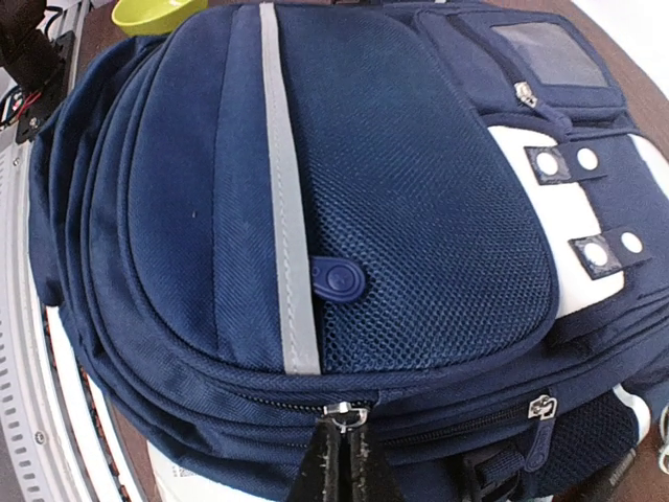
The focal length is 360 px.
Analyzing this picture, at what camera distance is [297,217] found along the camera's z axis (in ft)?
0.374

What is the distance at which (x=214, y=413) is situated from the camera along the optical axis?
0.360ft

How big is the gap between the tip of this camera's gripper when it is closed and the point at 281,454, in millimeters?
38

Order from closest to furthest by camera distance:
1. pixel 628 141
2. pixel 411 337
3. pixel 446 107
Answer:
pixel 411 337
pixel 446 107
pixel 628 141

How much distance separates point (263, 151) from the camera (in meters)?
0.127

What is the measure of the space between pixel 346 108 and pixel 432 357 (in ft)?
0.345

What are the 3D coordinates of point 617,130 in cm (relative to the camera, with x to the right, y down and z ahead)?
(19.7, -8.4, 18.8)

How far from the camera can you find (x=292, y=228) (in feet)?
0.368

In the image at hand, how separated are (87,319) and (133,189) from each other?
2.53 inches

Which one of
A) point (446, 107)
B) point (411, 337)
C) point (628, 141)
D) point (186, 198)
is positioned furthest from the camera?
point (628, 141)

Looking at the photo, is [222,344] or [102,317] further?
[102,317]

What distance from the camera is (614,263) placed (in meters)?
0.145

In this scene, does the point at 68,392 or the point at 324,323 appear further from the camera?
the point at 68,392

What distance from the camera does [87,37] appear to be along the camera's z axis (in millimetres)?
334

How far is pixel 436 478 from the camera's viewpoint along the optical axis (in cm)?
14.2

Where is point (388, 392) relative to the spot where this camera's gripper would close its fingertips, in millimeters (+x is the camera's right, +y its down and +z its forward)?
(12, -13, 4)

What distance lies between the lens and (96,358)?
0.419 ft

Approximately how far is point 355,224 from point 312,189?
0.020 meters

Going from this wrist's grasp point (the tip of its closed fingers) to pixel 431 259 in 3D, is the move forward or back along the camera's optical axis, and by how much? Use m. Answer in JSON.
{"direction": "forward", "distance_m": 0.023}

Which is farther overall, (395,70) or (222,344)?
(395,70)

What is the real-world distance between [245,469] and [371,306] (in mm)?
97

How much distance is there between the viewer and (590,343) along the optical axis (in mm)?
137

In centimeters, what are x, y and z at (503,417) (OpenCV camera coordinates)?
(7.3, 7.5, 13.5)

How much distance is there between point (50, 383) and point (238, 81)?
0.256m

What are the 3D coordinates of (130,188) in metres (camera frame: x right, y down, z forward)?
(-0.081, -0.023, 0.119)

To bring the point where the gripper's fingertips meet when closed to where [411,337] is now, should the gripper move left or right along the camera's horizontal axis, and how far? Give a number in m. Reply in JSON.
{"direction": "right", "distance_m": 0.019}

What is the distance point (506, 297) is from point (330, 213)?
0.217ft
